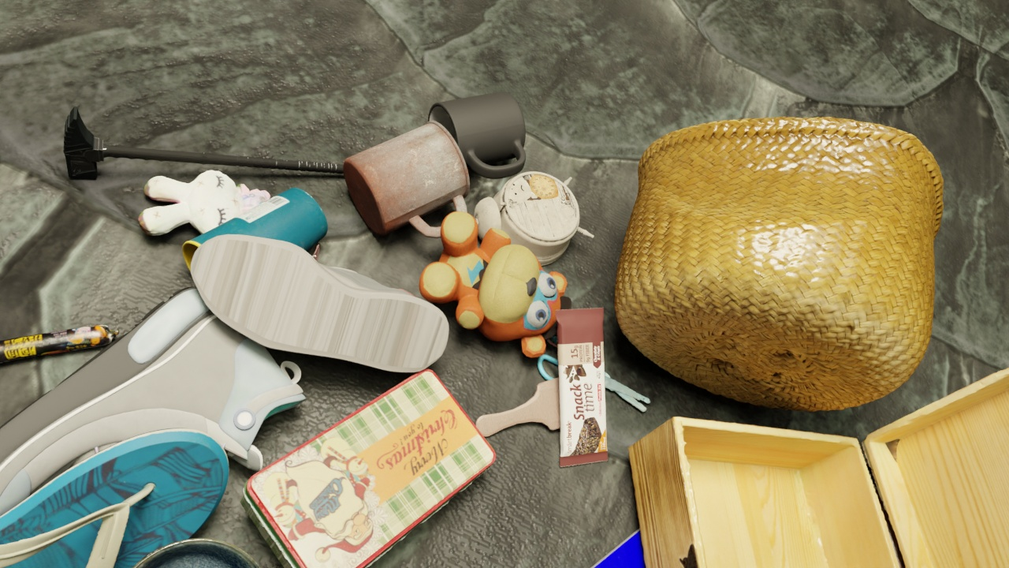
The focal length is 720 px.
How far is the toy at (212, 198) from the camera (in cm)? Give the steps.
Edge pixels: (141, 212), (271, 196)
Physical size across the view ≈ 13.0 cm
Size in pixels = √((271 − 141)² + (212 − 196)²) = 131 px
Distance from the camera = focal length × physical size / size in pixels = 720 × 13.0 / 131 = 71.5 cm
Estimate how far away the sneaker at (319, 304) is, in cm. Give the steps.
Edge pixels: (192, 257), (438, 359)
Physical size across the view ≈ 24.7 cm
Size in pixels = √((438 − 192)² + (359 − 257)²) = 266 px
Distance from the camera = focal length × physical size / size in pixels = 720 × 24.7 / 266 = 66.9 cm
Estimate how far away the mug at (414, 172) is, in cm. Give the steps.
Edge pixels: (357, 211), (466, 163)
Physical size across the view ≈ 12.5 cm
Size in pixels = √((466 − 357)² + (211 − 163)²) = 119 px
Distance from the camera = focal length × physical size / size in pixels = 720 × 12.5 / 119 = 75.6 cm
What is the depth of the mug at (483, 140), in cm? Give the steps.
Edge pixels: (428, 119), (524, 119)
Physical size across the view ≈ 10.9 cm
Size in pixels = 524 − 428 = 96 px
Distance from the camera = focal length × physical size / size in pixels = 720 × 10.9 / 96 = 81.8 cm
